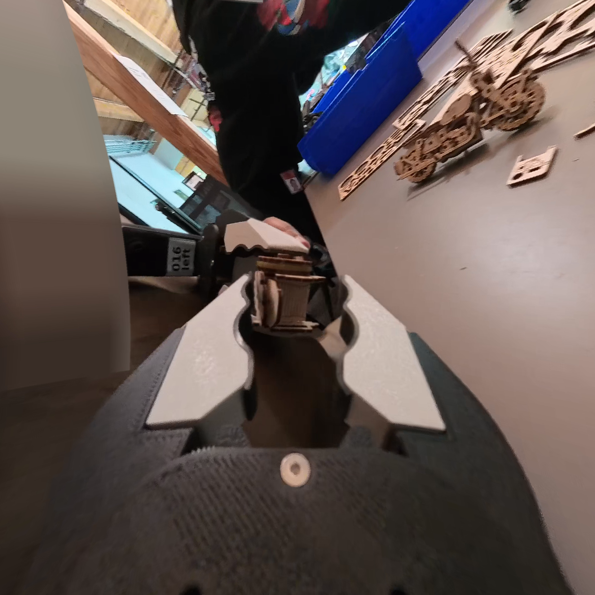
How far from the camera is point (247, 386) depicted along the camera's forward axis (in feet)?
0.23

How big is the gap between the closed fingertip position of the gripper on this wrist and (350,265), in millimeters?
167

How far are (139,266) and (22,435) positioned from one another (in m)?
0.14

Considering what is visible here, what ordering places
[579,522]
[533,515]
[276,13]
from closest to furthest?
[533,515] < [579,522] < [276,13]

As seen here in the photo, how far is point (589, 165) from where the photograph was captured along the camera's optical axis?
0.15 metres

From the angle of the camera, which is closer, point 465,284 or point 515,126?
point 465,284

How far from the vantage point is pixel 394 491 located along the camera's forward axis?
47 mm

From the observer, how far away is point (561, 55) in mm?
237

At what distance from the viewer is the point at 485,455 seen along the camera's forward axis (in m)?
0.06

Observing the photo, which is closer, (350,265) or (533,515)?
(533,515)

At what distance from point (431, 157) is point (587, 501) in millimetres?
292

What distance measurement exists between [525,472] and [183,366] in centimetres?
13.7

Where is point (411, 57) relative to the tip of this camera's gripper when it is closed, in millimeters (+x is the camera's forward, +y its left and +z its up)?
(362, -236, 481)

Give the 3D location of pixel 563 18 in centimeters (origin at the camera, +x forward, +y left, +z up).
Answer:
(26.1, -27.8, 29.2)

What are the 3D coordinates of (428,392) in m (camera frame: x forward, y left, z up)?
(0.069, -0.036, -0.026)

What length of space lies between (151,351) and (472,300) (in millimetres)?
238

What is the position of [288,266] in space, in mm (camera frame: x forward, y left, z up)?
(143, 5, 18)

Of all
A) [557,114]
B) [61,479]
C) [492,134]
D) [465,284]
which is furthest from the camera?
[492,134]

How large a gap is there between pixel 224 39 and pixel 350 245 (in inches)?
24.02

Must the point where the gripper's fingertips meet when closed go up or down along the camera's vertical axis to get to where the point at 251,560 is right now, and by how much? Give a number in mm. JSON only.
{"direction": "down", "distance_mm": 56}

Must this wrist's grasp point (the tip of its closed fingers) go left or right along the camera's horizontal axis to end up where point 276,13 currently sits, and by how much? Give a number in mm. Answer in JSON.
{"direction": "left", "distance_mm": 44}

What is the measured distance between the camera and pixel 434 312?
17.7 centimetres

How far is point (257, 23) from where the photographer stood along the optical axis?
1.756 ft

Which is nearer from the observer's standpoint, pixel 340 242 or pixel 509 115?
pixel 509 115

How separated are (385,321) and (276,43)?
0.74 meters

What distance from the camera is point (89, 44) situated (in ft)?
4.73

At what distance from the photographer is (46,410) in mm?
134
